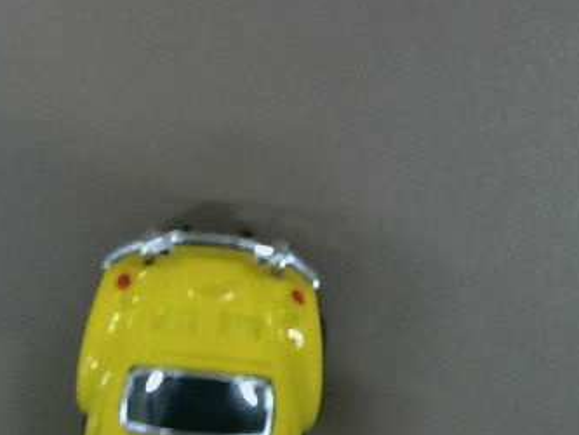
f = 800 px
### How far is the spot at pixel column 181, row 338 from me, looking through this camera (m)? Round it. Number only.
0.14

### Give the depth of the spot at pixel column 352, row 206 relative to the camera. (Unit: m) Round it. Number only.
0.17

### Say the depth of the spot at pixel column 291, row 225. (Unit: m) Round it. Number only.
0.17

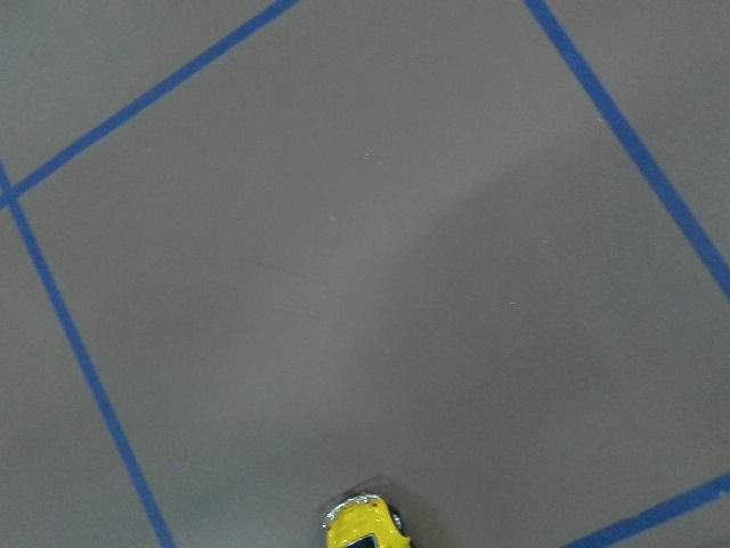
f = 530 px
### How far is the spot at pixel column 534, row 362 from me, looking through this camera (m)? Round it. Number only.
0.32

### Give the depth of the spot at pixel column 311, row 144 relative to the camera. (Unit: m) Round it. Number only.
0.36

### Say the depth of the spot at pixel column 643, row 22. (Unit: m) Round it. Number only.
0.32

